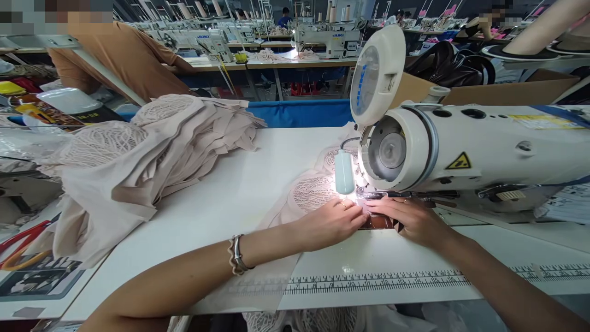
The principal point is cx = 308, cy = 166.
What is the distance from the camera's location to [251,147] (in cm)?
42.3

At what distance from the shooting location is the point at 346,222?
22.7 centimetres

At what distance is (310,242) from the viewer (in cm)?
20.9

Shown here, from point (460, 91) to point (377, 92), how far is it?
0.360 metres

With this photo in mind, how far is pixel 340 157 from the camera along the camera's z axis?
0.229 metres

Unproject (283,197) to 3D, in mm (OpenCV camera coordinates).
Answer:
(-56, 92, 320)

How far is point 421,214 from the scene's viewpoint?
0.735ft

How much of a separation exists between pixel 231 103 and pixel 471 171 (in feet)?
1.715

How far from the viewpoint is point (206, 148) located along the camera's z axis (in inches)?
13.66

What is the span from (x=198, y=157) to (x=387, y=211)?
0.424m

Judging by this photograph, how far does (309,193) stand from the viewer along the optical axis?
31.0 centimetres

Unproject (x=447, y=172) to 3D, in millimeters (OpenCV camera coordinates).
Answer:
(113, 7, 118)

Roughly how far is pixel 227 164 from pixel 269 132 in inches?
7.42

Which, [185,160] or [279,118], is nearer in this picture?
[185,160]

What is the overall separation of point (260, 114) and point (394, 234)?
2.511ft

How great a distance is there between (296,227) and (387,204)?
0.544 feet

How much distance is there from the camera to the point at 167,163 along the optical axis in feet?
0.868

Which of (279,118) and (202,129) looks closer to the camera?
(202,129)

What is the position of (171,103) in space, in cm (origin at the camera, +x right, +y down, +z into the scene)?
(-28.8, -17.6, 30.4)

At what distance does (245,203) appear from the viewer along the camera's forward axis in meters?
0.312
